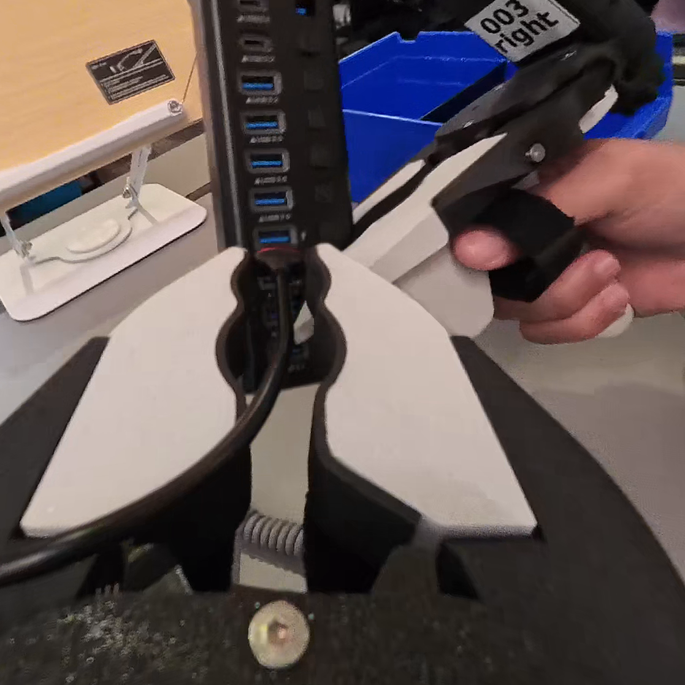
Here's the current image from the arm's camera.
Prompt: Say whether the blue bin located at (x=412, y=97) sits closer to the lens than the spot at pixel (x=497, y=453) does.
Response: no

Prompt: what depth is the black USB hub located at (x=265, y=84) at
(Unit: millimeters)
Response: 157

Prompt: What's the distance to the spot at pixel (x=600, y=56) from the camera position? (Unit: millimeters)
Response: 178

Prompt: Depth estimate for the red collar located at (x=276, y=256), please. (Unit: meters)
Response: 0.163

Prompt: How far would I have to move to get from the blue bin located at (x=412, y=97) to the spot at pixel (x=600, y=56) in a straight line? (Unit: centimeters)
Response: 46.6

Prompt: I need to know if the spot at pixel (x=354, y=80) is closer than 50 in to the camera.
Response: yes

